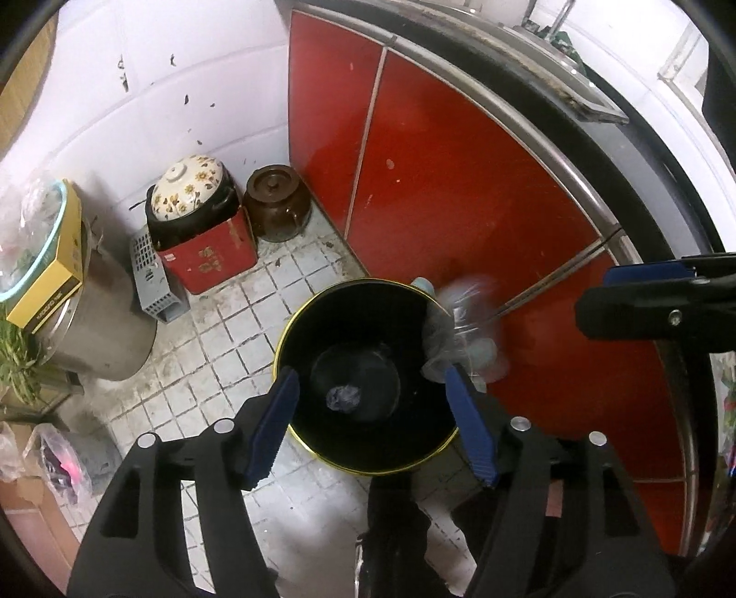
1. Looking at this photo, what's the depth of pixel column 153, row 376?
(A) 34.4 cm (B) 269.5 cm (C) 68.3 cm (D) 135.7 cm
C
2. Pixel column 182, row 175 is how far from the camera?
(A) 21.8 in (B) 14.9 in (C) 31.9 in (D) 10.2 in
A
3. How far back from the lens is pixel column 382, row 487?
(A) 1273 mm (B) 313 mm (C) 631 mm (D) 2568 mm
C
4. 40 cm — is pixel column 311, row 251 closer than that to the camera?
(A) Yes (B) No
B
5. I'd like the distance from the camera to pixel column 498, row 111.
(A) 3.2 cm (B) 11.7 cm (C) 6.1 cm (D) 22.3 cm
D
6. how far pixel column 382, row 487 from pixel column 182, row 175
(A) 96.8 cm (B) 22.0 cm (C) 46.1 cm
A
